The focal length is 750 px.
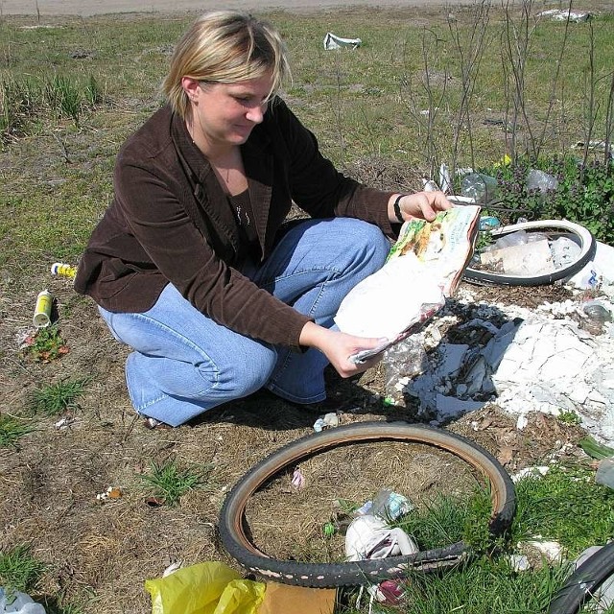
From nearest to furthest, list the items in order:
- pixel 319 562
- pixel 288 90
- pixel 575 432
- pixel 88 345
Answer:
pixel 319 562
pixel 575 432
pixel 88 345
pixel 288 90

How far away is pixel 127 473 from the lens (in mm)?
2969

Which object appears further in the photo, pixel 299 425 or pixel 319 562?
pixel 299 425

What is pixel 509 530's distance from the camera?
7.98 feet

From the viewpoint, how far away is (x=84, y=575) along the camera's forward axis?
2494 millimetres

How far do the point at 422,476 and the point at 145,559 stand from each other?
1052 millimetres

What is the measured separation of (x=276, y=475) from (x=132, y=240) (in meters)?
1.07

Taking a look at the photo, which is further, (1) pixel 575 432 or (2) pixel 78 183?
(2) pixel 78 183

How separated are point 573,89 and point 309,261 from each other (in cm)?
624

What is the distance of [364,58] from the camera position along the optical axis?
10.8 meters

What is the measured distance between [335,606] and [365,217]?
5.42 ft

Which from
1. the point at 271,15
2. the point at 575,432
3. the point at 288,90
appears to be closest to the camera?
the point at 575,432

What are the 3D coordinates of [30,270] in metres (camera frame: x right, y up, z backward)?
(-1.71, 0.23, -4.61)

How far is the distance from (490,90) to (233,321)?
6826mm

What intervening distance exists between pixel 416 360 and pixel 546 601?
147 cm

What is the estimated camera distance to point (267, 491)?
2.88 m

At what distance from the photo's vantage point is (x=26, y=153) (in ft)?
22.0

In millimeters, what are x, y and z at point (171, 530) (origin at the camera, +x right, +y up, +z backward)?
(-483, -794, -2660)

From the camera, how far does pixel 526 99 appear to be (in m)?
8.02

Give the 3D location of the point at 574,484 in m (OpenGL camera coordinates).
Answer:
(0.94, -0.63, -2.64)

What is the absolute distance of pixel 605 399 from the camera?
3076 millimetres

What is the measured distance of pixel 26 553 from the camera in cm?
258

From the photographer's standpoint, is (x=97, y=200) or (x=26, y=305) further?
(x=97, y=200)
